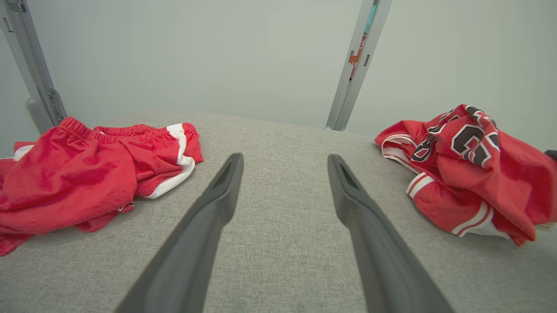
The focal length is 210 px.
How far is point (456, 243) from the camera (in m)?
0.237
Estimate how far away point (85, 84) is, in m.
0.699
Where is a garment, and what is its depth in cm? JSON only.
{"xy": [482, 188], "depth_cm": 19.9}
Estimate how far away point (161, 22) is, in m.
0.603
